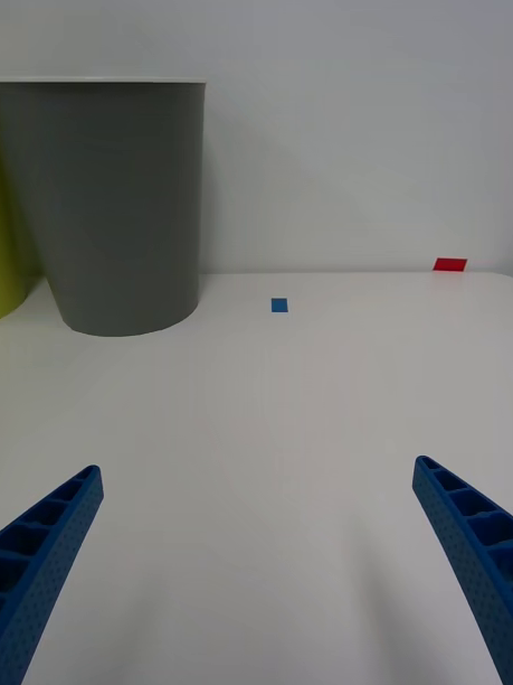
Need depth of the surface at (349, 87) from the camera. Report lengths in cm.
50.0
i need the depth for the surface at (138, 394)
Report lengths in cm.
38.9
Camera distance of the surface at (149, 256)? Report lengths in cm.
43.8
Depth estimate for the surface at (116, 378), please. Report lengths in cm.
41.1
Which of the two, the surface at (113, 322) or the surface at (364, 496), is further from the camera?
surface at (113, 322)
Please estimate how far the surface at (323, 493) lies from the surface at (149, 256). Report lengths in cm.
28.3
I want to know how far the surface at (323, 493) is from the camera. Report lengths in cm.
28.3
